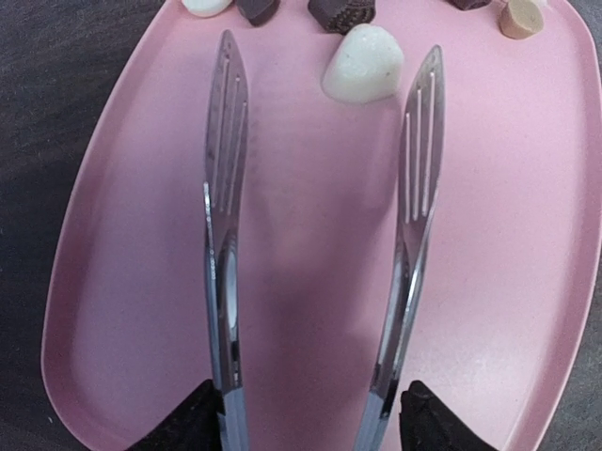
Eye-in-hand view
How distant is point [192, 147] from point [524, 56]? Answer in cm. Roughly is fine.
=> 17 centimetres.
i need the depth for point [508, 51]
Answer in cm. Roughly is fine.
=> 12 centimetres.
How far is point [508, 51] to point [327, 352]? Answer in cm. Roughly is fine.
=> 17 centimetres.
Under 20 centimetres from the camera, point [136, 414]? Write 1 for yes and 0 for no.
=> 1
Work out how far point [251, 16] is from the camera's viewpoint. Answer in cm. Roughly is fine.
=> 11 centimetres.
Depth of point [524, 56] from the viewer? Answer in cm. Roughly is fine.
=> 12 centimetres.
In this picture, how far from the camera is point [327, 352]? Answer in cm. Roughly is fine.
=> 11 centimetres.
